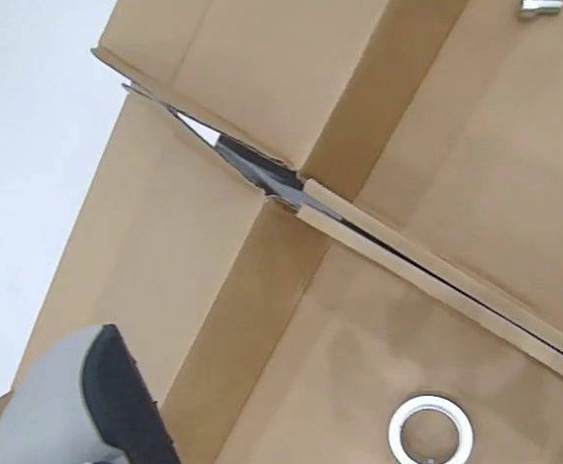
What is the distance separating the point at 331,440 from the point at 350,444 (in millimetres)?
13

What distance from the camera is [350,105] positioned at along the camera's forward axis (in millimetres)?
251

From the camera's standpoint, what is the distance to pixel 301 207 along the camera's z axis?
0.247 meters

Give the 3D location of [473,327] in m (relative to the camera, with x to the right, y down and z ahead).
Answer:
(0.110, 0.052, 0.257)

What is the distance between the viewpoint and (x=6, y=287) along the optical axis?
1.412 m

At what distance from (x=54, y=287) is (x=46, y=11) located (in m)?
1.166

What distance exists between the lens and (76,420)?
91 millimetres

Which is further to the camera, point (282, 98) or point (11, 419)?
point (282, 98)

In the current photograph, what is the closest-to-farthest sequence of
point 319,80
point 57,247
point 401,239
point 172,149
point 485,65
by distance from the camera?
1. point 401,239
2. point 319,80
3. point 485,65
4. point 172,149
5. point 57,247

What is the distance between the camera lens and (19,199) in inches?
55.63

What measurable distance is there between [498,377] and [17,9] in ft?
5.196

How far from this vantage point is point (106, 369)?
0.104 m

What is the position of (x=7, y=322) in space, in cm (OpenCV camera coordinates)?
(-75.2, 24.9, 140.3)

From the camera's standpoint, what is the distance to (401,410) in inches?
10.09

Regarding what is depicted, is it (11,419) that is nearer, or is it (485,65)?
(11,419)

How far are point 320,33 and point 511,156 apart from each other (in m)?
0.121

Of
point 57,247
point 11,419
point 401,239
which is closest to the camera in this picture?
point 11,419

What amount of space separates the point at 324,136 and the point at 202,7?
203 mm

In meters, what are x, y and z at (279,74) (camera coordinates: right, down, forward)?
(0.000, -0.083, 0.284)

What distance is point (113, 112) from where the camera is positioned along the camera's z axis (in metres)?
1.317

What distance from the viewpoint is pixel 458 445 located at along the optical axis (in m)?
0.250

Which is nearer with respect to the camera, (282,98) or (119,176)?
(282,98)

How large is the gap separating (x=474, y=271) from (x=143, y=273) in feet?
0.710
